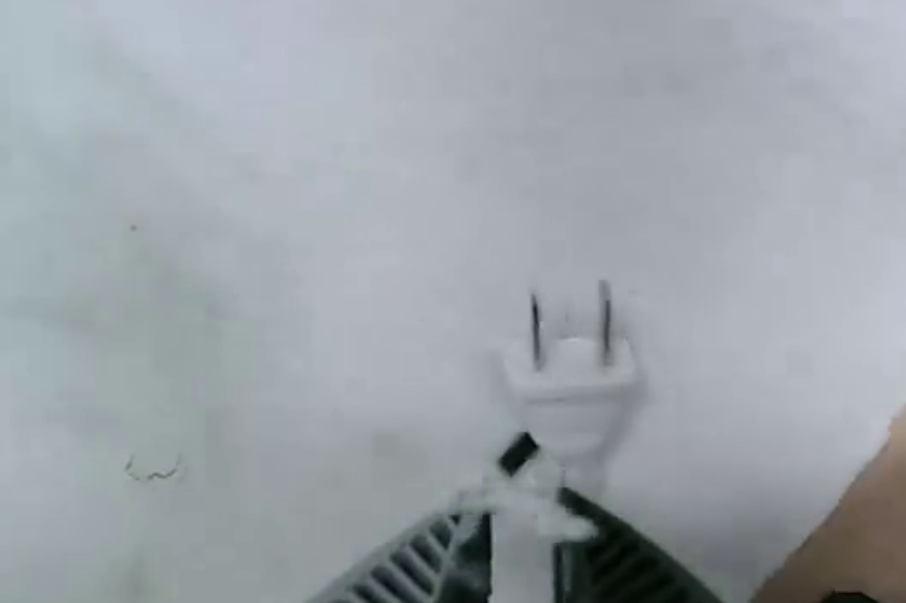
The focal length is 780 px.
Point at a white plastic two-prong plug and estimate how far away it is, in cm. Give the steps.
Location: (569, 380)
Endpoints: (519, 410), (636, 368)
Size in the image = √((636 - 519)² + (410 - 368)²) = 124 px
True size ≈ 2.5 cm
Distance = focal length × true size / size in the image = 780 × 2.5 / 124 = 15.7 cm
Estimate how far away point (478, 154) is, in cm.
13.5
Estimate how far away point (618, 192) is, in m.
0.138
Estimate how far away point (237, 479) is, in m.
0.170
